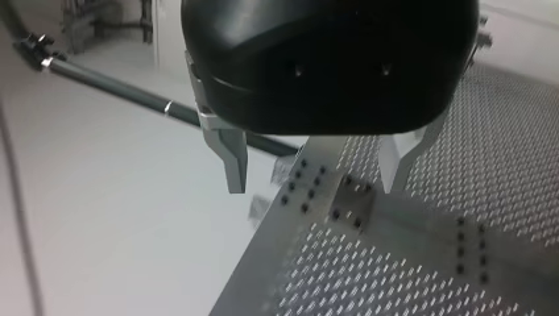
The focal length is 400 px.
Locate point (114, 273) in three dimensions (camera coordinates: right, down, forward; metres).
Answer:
(-0.501, 0.303, 1.185)

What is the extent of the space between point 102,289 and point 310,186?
849mm

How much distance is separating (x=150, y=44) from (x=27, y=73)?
651 mm

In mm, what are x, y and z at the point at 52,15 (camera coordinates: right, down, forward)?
(-1178, -790, 2036)

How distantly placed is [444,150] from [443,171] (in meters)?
0.066

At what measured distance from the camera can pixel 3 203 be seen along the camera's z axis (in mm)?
1296

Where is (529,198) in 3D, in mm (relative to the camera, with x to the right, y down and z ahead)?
(398, 45, 653)

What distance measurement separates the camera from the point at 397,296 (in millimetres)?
463

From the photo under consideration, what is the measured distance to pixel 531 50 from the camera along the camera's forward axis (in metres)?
1.429

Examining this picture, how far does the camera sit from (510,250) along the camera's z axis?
55.3 cm

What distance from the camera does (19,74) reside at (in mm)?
1838

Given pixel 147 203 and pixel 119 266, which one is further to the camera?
pixel 147 203

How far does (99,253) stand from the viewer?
4.026ft

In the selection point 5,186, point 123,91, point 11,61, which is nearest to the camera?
point 123,91

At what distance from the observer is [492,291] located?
494 millimetres

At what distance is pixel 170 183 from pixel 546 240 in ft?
4.038

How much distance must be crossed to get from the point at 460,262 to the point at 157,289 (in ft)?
3.009

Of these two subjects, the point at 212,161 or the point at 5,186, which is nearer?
the point at 5,186

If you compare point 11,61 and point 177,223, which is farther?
point 11,61

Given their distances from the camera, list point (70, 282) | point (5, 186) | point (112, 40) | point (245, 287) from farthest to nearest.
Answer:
point (112, 40)
point (5, 186)
point (70, 282)
point (245, 287)

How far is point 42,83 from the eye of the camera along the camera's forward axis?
1819 millimetres

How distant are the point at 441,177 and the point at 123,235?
3.358ft

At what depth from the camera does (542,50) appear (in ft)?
4.651
